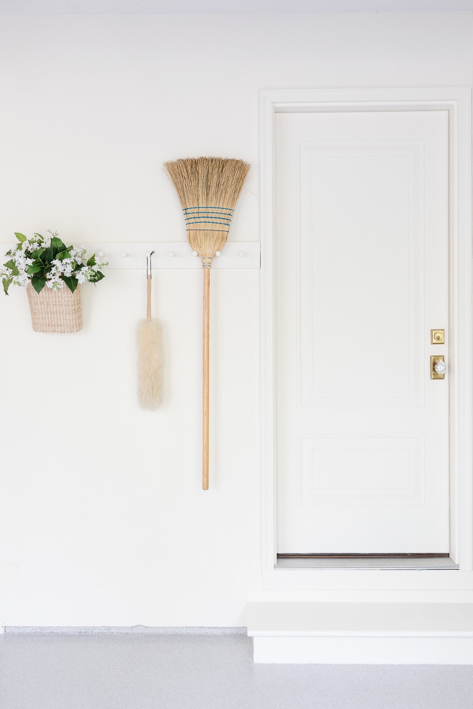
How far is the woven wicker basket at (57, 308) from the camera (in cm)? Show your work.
Edges: (29, 307), (81, 307)
Actual span ~ 20.5 cm
Span in pixels = 81 - 29 = 52 px
Focal length ~ 490 px
Depth = focal length * actual span / span in pixels = 490 * 20.5 / 52 = 193.2 cm
